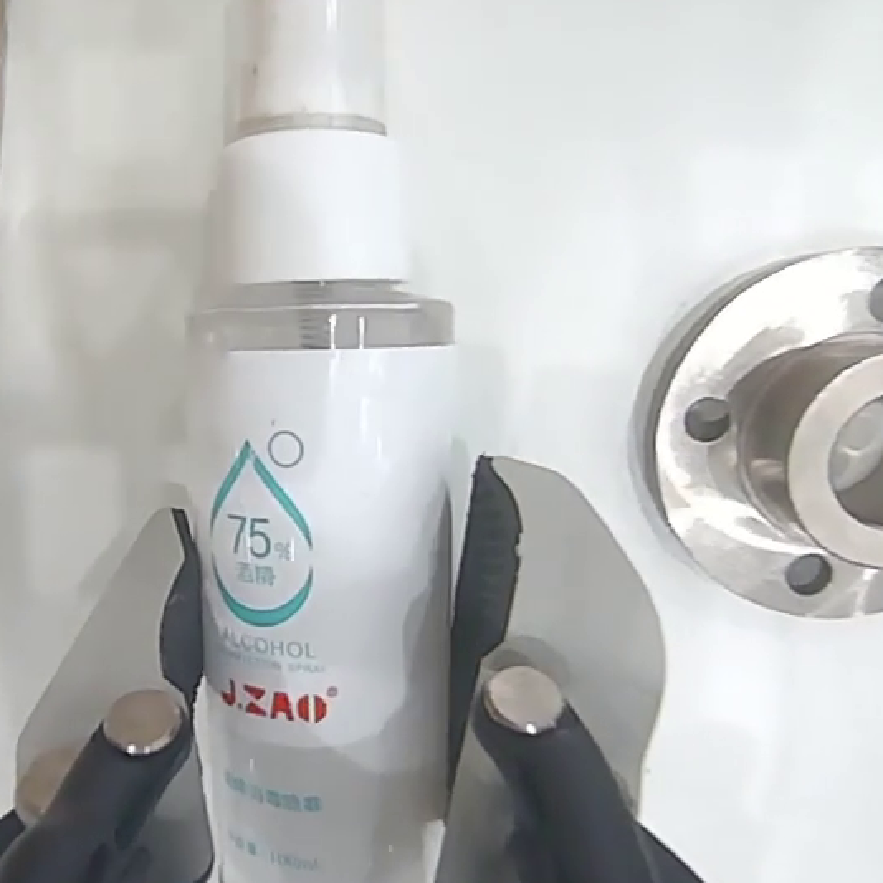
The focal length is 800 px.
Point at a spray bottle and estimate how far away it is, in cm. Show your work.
Pixel: (319, 369)
Edge pixels: (192, 421), (453, 421)
Size in the image = 453 - 192 = 261 px
Real size ≈ 3.5 cm
Distance from the camera = focal length · real size / size in the image = 800 · 3.5 / 261 = 10.7 cm
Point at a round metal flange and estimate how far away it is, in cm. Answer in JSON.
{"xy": [863, 453], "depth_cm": 11.5}
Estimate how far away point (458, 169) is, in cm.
12.4
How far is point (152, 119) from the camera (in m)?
0.130
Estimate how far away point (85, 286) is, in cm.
13.9
